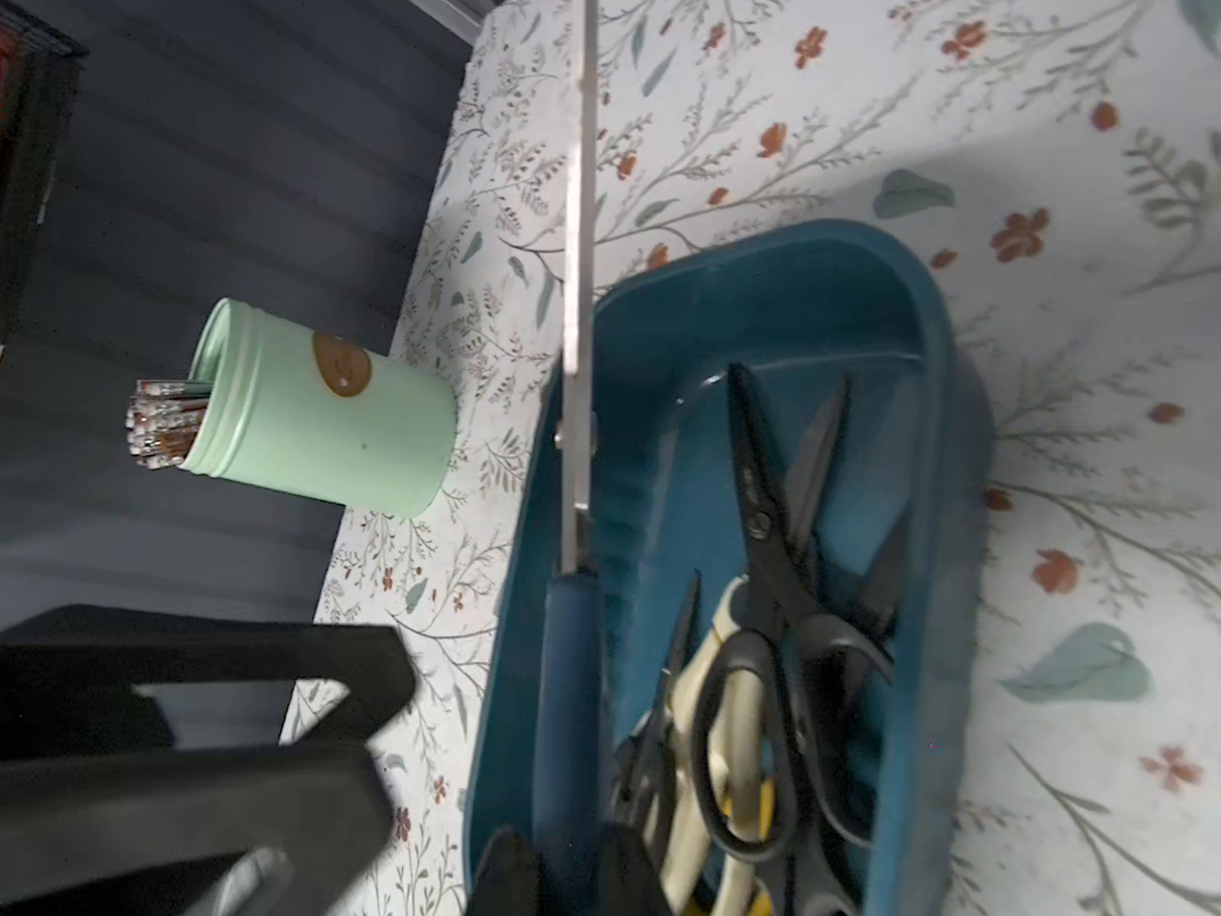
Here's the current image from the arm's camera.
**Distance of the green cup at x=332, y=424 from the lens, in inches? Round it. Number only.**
17

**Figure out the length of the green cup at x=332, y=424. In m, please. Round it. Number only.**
0.15

